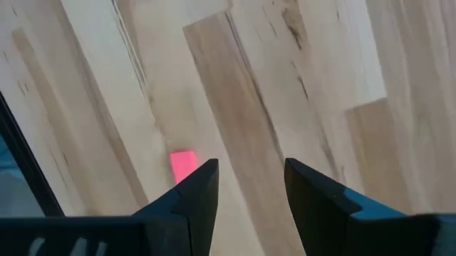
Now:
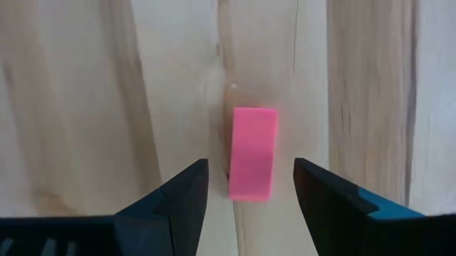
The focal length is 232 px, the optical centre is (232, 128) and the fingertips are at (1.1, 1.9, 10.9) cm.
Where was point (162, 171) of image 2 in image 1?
[147, 195]
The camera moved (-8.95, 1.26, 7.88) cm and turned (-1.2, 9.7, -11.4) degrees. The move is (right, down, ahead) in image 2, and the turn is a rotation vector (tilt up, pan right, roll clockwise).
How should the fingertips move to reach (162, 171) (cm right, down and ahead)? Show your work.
Same point in image 1: (147, 195)
Lens distortion: small
Corrected for the turn = (147, 195) rotated by (1.2, -9.7, 11.4) degrees = (87, 172)
Disparity in x = 87 - 162 = -75 px
Pixels from centre = 87 - 232 = -145 px
Depth = (focal length * move right - pixels from centre * move ahead) / disparity = (232 * (-8.95) - (-145) * 7.88) / (-75) = (-2076.4 - (-1142.6)) / (-75) = -933.8 / (-75) = 12.5 cm
Right of the camera = (x - centre x) * depth / focal length = (162 - 232) * 12.5 / 232 = -3.8 cm
Down from the camera = (y - centre y) * depth / focal length = (171 - 128) * 12.5 / 232 = 2.3 cm
From the fingertips = (right, down, depth) - fingertips = (-3.8, 2.3, 12.5) - (1.1, 1.9, 10.9) = (-4.9, 0.4, 1.6) cm
Between the fingers? maybe
